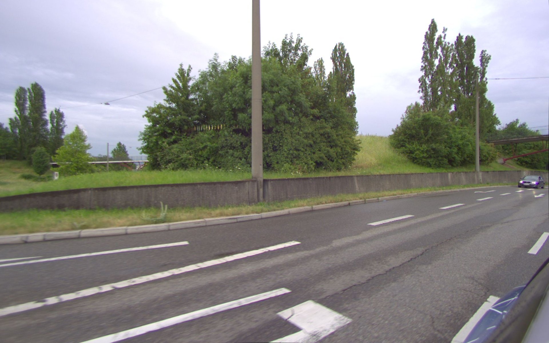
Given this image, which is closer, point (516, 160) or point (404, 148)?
point (404, 148)

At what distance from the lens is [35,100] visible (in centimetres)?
7952

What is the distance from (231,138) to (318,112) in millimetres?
5581

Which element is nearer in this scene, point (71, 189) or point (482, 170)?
point (71, 189)

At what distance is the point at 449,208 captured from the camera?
11727mm

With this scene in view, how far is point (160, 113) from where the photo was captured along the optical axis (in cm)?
1801

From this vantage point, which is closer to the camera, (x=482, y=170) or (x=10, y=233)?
(x=10, y=233)

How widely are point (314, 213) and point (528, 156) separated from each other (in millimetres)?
57193

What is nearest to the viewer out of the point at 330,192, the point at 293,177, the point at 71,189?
the point at 71,189

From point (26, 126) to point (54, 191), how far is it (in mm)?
91484

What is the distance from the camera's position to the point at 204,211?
9159mm

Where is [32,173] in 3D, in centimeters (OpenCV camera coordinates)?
(-6405, 147, 7614)

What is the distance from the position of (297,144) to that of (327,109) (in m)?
4.32

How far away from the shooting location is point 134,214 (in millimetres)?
8276

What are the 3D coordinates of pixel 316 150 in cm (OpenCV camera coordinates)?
(268, -99, 1658)

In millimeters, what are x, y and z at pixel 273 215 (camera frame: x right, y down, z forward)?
(82, 1546, 9714)

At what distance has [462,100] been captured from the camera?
4508 centimetres

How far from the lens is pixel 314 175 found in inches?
573

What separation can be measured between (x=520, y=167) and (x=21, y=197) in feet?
177

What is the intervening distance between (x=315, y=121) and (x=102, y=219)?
45.2 feet

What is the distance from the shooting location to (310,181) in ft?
44.1

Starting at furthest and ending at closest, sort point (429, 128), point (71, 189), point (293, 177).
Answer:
point (429, 128), point (293, 177), point (71, 189)

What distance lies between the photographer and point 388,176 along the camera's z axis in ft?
60.8
